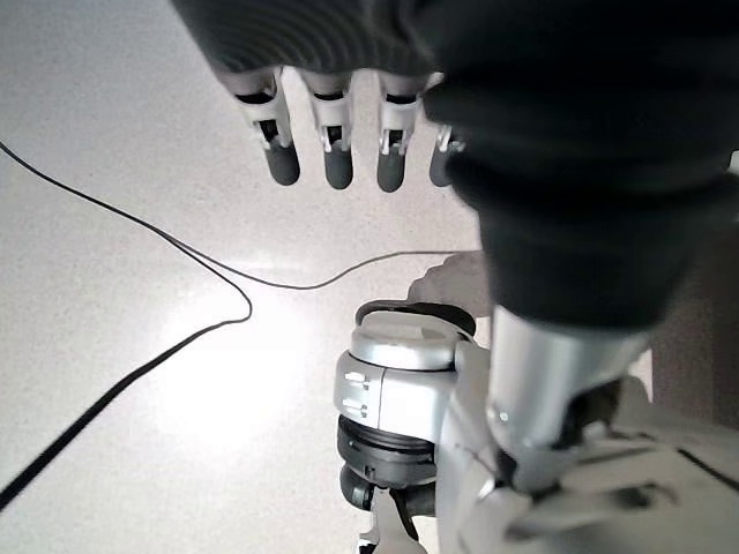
The surface at <159, 187> and the surface at <51, 139>: distance? (in meters) A rough figure will do. Reply in plain English.
Looks like 0.23 m.
Give a pixel on the floor, and its distance along the optical axis in meters. Write "missing" for anything that's not in the picture.
<140, 151>, 0.64 m
I'd like the distance from the camera to the surface at <124, 246>. (in meters) A rough figure will do. Reply in plain English.
Looks like 0.64 m.
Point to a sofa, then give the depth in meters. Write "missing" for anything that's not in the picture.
missing
